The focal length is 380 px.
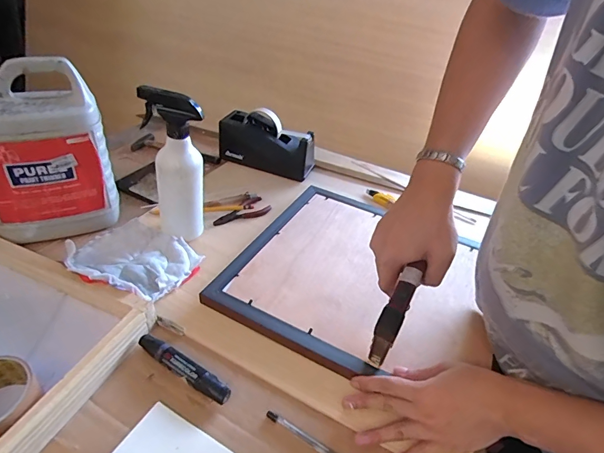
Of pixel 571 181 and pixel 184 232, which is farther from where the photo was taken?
pixel 184 232

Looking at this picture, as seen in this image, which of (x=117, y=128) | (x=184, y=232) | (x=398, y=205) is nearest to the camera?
(x=398, y=205)

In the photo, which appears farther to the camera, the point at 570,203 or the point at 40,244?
the point at 40,244

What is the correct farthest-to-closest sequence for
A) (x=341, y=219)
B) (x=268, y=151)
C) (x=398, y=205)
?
(x=268, y=151) → (x=341, y=219) → (x=398, y=205)

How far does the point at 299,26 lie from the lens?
1.526 meters

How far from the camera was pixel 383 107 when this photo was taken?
1.491m

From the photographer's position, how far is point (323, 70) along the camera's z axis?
60.27 inches

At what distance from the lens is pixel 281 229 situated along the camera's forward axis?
65.1cm

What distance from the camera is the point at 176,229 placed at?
1.993 feet

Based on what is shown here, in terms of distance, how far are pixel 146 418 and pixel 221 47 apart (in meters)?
1.496

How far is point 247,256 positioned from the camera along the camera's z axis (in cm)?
59.2

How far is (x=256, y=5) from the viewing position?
1.495 m

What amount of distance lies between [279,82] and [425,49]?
57.7 centimetres

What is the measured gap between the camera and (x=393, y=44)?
1515 millimetres

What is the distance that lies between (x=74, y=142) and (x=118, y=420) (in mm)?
376

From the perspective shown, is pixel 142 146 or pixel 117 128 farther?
pixel 117 128

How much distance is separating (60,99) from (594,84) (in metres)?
0.620

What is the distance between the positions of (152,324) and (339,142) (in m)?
1.123

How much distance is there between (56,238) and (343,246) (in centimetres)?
46.5

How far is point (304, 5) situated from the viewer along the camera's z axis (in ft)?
4.972

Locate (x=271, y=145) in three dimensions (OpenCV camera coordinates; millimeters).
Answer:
(-64, -170, 806)

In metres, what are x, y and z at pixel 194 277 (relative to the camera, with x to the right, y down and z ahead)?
(-0.161, 0.076, 0.573)

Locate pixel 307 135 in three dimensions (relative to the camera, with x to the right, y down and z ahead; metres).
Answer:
(0.010, -0.187, 0.796)
